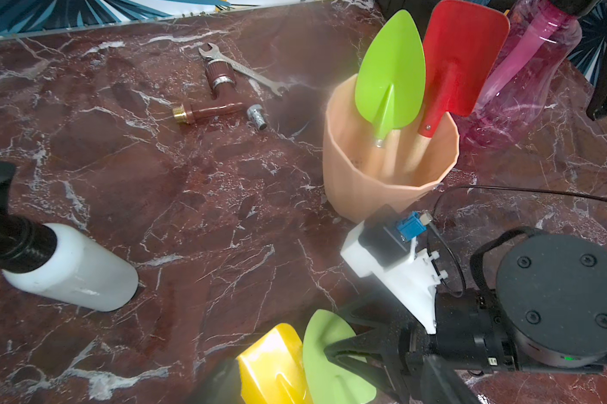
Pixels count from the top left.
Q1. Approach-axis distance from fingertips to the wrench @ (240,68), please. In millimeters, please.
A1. Still 417 mm.

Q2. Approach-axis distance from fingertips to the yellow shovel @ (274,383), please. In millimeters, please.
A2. Still 105 mm.

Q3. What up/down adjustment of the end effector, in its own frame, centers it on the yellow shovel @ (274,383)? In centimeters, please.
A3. In the gripper's own frame, the vertical correction needed to align with the yellow shovel @ (274,383) is 16.8 cm down.

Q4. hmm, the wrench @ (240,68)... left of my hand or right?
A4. Left, that's it.

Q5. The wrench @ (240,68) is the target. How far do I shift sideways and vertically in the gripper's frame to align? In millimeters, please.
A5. The in-plane displacement from the gripper axis to the wrench @ (240,68) amounts to 135 mm to the left and 65 mm up.

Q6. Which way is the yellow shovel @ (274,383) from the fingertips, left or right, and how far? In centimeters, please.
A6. Roughly 5.0 cm to the left for the yellow shovel @ (274,383).

